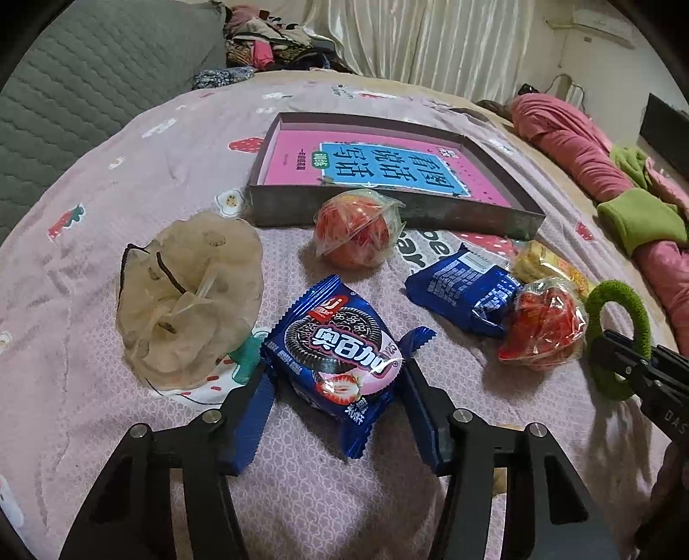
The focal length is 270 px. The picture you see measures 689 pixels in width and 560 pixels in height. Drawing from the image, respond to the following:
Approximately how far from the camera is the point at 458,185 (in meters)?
0.28

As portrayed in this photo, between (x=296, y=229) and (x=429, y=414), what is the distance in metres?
0.17

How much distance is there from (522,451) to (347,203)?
0.15m

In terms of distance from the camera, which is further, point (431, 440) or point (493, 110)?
point (493, 110)

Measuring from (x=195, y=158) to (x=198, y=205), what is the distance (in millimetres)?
119

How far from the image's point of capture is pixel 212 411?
77 millimetres

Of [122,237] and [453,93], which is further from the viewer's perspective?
[453,93]

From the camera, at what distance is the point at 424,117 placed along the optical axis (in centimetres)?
45.5

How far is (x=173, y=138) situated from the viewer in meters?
0.30

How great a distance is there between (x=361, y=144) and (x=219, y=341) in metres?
0.32

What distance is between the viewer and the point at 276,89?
52.4 cm

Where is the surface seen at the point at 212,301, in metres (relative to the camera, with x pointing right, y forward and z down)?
(-0.057, 0.110, 0.003)

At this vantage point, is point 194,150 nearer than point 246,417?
No

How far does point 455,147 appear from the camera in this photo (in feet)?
1.20

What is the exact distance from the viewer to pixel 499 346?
140mm

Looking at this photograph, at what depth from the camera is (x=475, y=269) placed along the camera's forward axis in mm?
158

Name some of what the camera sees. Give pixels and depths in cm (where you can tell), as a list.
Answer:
- blue cookie packet (333, 349): 10.9 cm
- beige mesh pouch (189, 293)
- shallow dark box (413, 204): 20.6 cm

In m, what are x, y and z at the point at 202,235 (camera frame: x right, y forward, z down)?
(-0.066, 0.114, -0.028)
